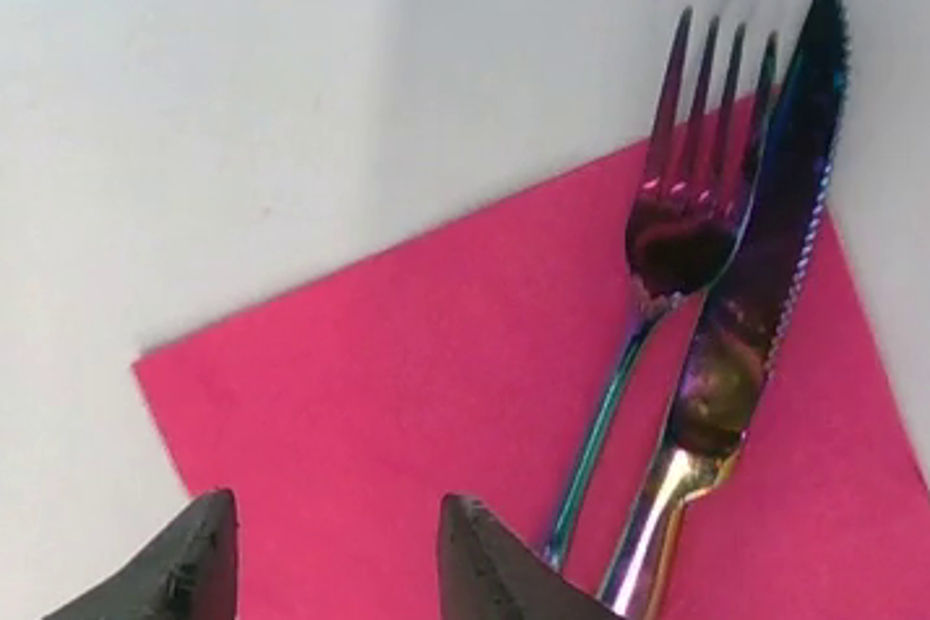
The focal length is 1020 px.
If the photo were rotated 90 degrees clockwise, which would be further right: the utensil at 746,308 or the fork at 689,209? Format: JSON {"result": "the fork"}
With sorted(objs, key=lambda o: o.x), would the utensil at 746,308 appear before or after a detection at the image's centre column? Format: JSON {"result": "after"}
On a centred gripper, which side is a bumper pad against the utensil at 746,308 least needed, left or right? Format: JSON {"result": "left"}
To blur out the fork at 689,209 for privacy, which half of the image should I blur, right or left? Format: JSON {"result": "right"}
